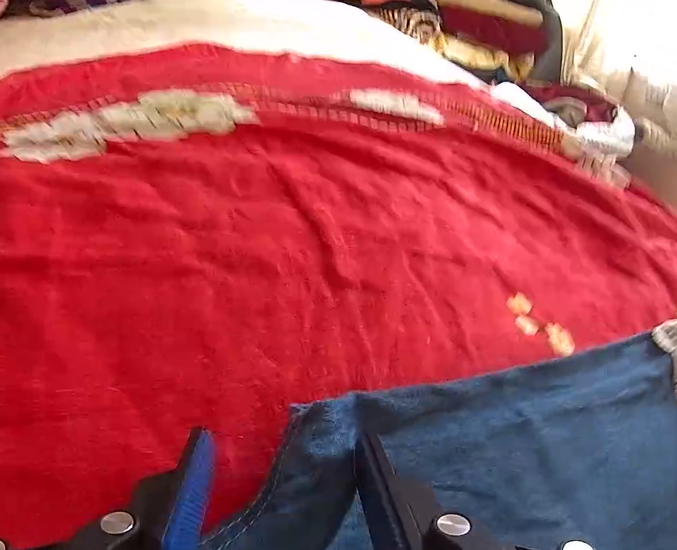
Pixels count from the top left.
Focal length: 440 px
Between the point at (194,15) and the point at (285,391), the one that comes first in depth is the point at (285,391).
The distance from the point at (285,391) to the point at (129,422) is 0.057 metres.
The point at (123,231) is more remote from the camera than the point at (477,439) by 0.047 metres.
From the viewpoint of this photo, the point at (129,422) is 0.127 metres away.
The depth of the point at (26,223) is 0.173 metres.
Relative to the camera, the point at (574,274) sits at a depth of 0.278 metres.
